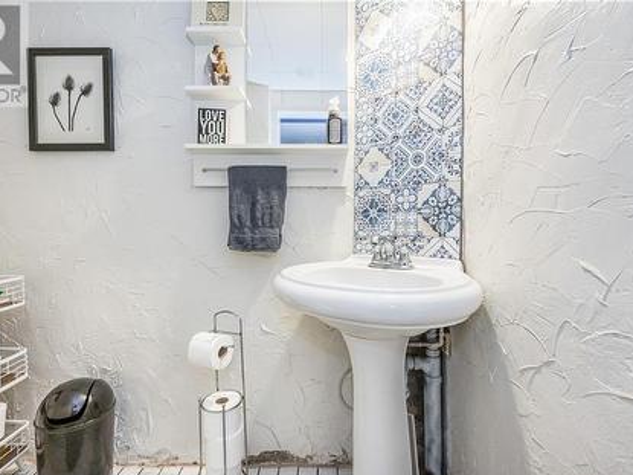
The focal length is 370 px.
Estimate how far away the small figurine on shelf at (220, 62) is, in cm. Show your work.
Edge pixels: (219, 45), (220, 85)
Real size ≈ 13.5 cm
Size in pixels = √((220 − 219)² + (85 − 45)²) = 40 px
Distance from the camera = focal length × real size / size in pixels = 370 × 13.5 / 40 = 124.9 cm
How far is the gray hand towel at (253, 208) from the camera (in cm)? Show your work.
Edge pixels: (256, 165), (256, 251)
Real size ≈ 28.7 cm
Size in pixels = 251 − 165 = 86 px
Distance from the camera = focal length × real size / size in pixels = 370 × 28.7 / 86 = 123.5 cm
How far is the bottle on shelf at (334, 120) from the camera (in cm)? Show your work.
Edge pixels: (335, 97), (334, 144)
Real size ≈ 15.6 cm
Size in pixels = √((335 − 334)² + (144 − 97)²) = 47 px
Distance from the camera = focal length × real size / size in pixels = 370 × 15.6 / 47 = 122.8 cm
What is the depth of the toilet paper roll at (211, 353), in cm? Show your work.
Edge pixels: (187, 350), (234, 350)
Real size ≈ 14.9 cm
Size in pixels = 234 − 187 = 47 px
Distance from the camera = focal length × real size / size in pixels = 370 × 14.9 / 47 = 117.3 cm
